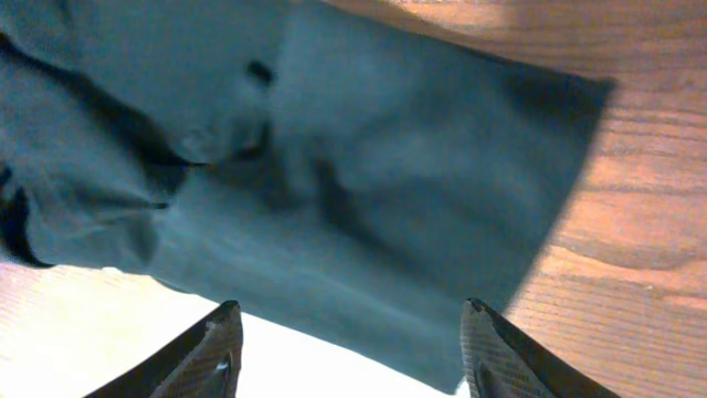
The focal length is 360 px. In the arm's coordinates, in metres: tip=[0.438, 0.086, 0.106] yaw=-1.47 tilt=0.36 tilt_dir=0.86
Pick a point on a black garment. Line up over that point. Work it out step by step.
Black garment: pixel (271, 153)
Spot straight below the gripper: (400, 230)
Error right in the picture: about -0.077 m
Error up in the picture: about 0.041 m
Picture right, in the arm's axes = (cos(yaw), sin(yaw)) = (cos(-1.47), sin(-1.47)) = (0.101, -0.995)
Picture up, in the arm's axes = (-sin(yaw), cos(yaw)) = (0.995, 0.101)
Move = error right * picture right + error up * picture up = -0.077 * (0.101, -0.995) + 0.041 * (0.995, 0.101) = (0.033, 0.081) m
Goal = tip + move = (0.438, 0.086) + (0.033, 0.081) = (0.471, 0.167) m
Distance to move = sqrt(0.033^2 + 0.081^2) = 0.087 m
Lined up before the move (within 0.02 m)? 0.087 >= 0.02, so no
